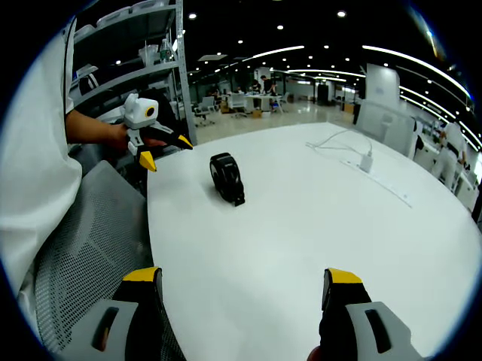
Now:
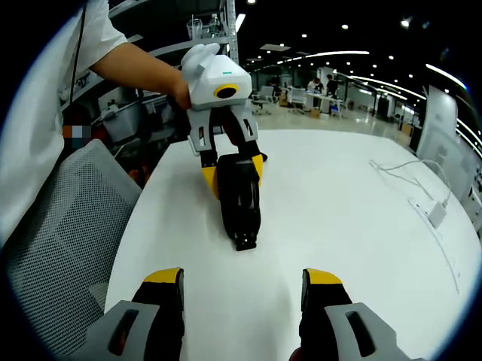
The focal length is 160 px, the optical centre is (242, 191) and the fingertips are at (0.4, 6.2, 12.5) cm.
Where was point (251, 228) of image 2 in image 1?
[239, 192]
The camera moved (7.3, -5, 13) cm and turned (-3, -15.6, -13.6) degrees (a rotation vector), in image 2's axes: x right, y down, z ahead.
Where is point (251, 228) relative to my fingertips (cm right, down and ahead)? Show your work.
Same point in image 1: (239, 192)
Lens distortion: small
With the camera's turn undone = (239, 192) rotated by (3, 15.6, 13.6) degrees = (284, 188)
Shift in y = 188 - 228 = -40 px
Pixels from centre = 188 - 191 = -3 px
Depth = (focal length · move down - pixels from centre · move ahead) / shift = (160 · (-5) - (-3) · 13) / (-40) = (-800 - (-39)) / (-40) = -761 / (-40) = 19.0 cm
Right of the camera = (x - centre x) · depth / focal length = (251 - 242) · 19.0 / 160 = 1.1 cm
Down from the camera = (y - centre y) · depth / focal length = (228 - 191) · 19.0 / 160 = 4.4 cm
Offset = (right, down, depth) - fingertips = (1.1, 4.4, 19.0) - (0.4, 6.2, 12.5) = (0.7, -1.8, 6.5) cm
Between the fingers? no
